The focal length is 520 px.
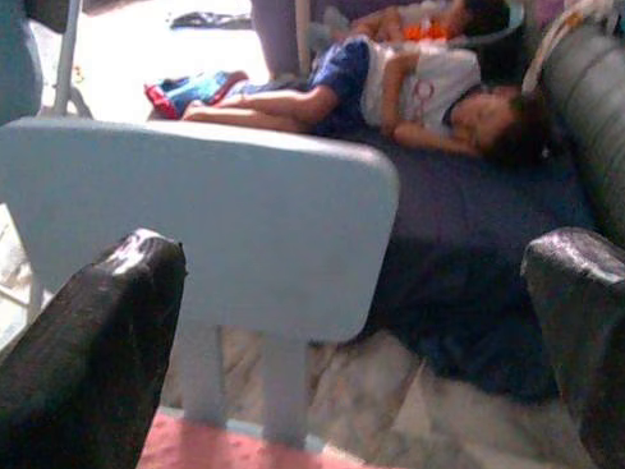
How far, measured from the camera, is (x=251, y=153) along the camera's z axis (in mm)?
389

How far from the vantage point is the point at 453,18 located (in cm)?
131.9

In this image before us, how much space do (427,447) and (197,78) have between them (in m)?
1.215

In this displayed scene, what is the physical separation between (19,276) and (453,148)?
95.0cm

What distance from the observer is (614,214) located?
824mm

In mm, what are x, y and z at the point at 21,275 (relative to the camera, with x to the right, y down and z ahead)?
(-623, 88, 1109)

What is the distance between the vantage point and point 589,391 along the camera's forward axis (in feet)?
0.267

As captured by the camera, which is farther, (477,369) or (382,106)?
(382,106)

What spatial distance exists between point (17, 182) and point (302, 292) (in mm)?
266

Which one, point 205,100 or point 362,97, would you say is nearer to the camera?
point 362,97

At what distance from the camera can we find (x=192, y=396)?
1.748 ft

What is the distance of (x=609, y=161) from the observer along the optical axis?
851 mm

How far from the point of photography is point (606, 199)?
2.780 ft

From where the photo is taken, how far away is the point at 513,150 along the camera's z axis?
0.972m

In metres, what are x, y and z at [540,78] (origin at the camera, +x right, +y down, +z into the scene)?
(0.532, -0.364, 1.188)

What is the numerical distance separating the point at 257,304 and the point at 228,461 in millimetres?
153

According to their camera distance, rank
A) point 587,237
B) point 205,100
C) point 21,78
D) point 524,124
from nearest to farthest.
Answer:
point 587,237 → point 21,78 → point 524,124 → point 205,100

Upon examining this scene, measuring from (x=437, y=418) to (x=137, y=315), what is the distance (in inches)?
34.64

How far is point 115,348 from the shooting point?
71mm

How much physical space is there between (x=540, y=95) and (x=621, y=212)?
317 mm

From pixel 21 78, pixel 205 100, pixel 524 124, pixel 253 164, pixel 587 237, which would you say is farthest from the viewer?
pixel 205 100

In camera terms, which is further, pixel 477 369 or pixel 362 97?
pixel 362 97

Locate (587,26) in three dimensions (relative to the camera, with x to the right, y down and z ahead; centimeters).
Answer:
(58.3, -44.2, 106.9)
